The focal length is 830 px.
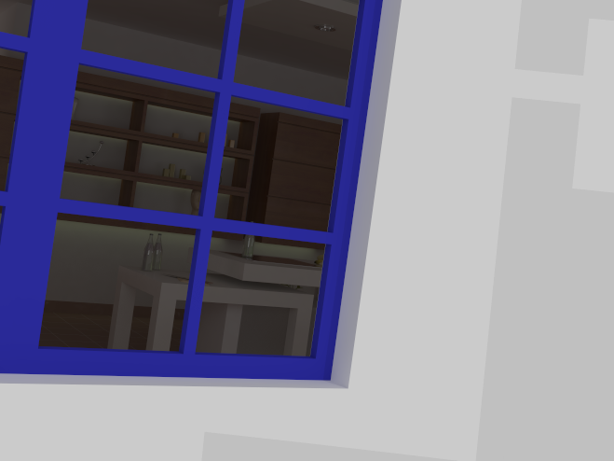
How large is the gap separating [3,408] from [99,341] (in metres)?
4.39

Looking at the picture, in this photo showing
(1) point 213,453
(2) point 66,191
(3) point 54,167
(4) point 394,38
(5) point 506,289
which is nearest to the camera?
(3) point 54,167

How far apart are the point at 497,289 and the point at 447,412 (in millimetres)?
375

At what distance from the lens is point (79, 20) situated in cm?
180

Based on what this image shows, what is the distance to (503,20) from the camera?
7.68 ft

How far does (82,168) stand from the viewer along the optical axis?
21.7ft

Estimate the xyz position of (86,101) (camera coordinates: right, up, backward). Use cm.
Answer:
(-186, 109, -685)

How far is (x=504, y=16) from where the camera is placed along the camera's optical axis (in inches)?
92.2

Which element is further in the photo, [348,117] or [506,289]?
[506,289]

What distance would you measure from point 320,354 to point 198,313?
1.24 ft

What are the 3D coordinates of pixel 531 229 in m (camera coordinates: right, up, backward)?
(0.66, 0.01, -2.47)

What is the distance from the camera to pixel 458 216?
2.32 metres

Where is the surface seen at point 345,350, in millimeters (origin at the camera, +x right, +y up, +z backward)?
(100, -315, -2205)

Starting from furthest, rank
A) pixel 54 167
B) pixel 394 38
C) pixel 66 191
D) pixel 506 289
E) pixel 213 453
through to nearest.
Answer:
pixel 66 191 → pixel 506 289 → pixel 394 38 → pixel 213 453 → pixel 54 167

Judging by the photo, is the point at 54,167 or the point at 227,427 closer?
the point at 54,167

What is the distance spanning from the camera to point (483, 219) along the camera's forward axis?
2368mm

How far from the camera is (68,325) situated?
645 cm

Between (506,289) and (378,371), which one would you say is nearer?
(378,371)

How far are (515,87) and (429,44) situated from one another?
336mm

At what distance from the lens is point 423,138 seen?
223 centimetres

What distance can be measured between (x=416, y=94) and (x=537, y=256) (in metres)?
0.65

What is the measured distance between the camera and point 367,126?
7.29 ft

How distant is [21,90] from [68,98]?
0.10 m
